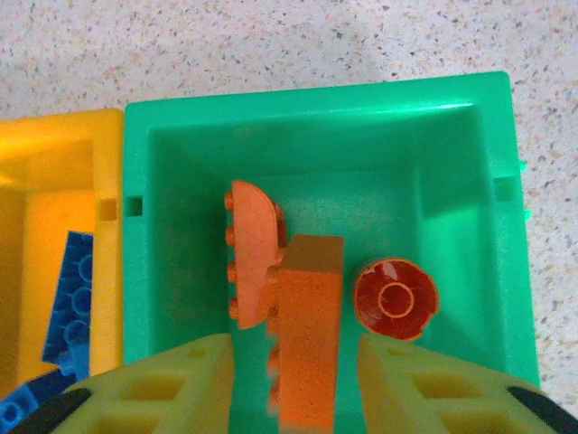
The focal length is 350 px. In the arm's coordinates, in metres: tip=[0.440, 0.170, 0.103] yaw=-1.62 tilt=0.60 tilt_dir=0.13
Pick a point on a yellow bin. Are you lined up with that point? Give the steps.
Yellow bin: at (60, 162)
Spot straight below the gripper: (295, 352)
Error right in the picture ≈ -0.097 m
Error up in the picture ≈ 0.064 m
Picture right, in the arm's axes = (cos(yaw), sin(yaw)) = (cos(-1.62), sin(-1.62)) = (-0.049, -0.999)
Picture up, in the arm's axes = (-sin(yaw), cos(yaw)) = (0.999, -0.049)
Move = error right × picture right + error up × picture up = -0.097 × (-0.049, -0.999) + 0.064 × (0.999, -0.049) = (0.069, 0.094) m
Target = tip + move = (0.440, 0.170) + (0.069, 0.094) = (0.509, 0.264) m
Length of the move = √(0.069² + 0.094²) = 0.117 m
Lined up (within 0.02 m)? 0.117 ≥ 0.02, so no
